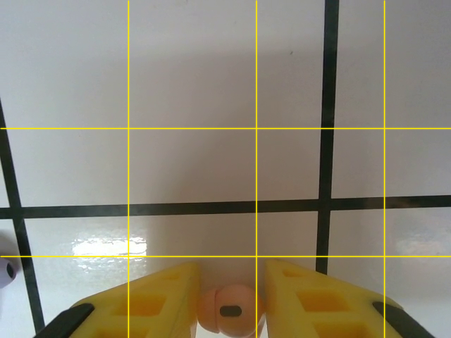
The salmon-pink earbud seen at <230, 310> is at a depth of 0.090 m.
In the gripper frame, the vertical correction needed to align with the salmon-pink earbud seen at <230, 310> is 0.008 m down.
